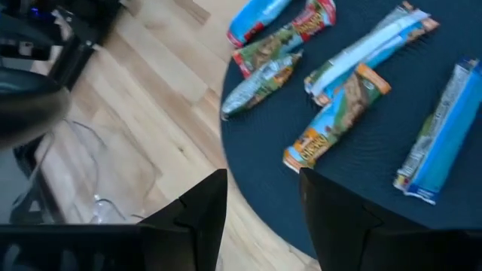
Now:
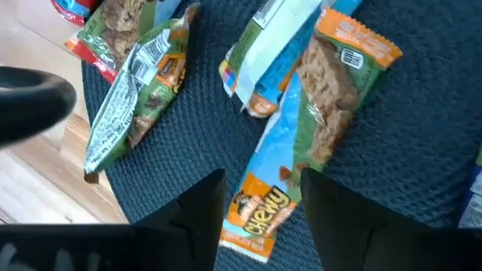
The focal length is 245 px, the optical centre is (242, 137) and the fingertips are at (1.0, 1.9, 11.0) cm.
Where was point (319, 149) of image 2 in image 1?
[346, 119]
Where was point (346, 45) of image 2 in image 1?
[367, 79]
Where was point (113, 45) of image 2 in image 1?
[256, 58]
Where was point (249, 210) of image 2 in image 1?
[306, 143]
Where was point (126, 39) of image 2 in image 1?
[263, 57]
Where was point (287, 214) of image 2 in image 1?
[324, 150]
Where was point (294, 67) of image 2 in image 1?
[342, 83]
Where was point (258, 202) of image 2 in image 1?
[311, 140]
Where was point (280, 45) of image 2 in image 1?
[338, 73]
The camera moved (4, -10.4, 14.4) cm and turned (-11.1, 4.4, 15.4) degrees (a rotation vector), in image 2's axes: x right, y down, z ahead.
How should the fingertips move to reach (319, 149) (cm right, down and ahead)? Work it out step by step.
In image 1: (346, 119)
Lens distortion: small
With the camera's turn undone = (346, 119) rotated by (11.1, -4.4, -15.4) degrees = (314, 46)
Parallax in y = 46 - 149 = -103 px
Pixels from centre = 46 - 137 = -91 px
Depth = (focal length * move down - pixels from centre * move ahead) / parallax = (245 * (-10.4) - (-91) * 14.4) / (-103) = (-2548 - (-1310.4)) / (-103) = -1237.6 / (-103) = 12.0 cm
Right of the camera = (x - centre x) * depth / focal length = (319 - 242) * 12.0 / 245 = 3.8 cm
Down from the camera = (y - centre y) * depth / focal length = (149 - 137) * 12.0 / 245 = 0.6 cm
From the fingertips = (right, down, depth) - fingertips = (3.8, 0.6, 12.0) - (1.0, 1.9, 11.0) = (2.8, -1.3, 1.0) cm
Would closing now pinch that exact spot? maybe
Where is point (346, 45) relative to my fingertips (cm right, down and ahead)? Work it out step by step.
In image 1: (367, 79)
Lens distortion: small
With the camera's turn undone = (367, 79) rotated by (11.1, -4.4, -15.4) degrees = (326, -2)
Parallax in y = -2 - 45 = -47 px
Pixels from centre = -2 - 137 = -139 px
Depth = (focal length * move down - pixels from centre * move ahead) / parallax = (245 * (-10.4) - (-139) * 14.4) / (-47) = (-2548 - (-2001.6)) / (-47) = -546.4 / (-47) = 11.6 cm
Right of the camera = (x - centre x) * depth / focal length = (346 - 242) * 11.6 / 245 = 4.9 cm
Down from the camera = (y - centre y) * depth / focal length = (45 - 137) * 11.6 / 245 = -4.4 cm
From the fingertips = (right, down, depth) - fingertips = (4.9, -4.4, 11.6) - (1.0, 1.9, 11.0) = (3.9, -6.3, 0.6) cm
Would closing now pinch that exact spot? no
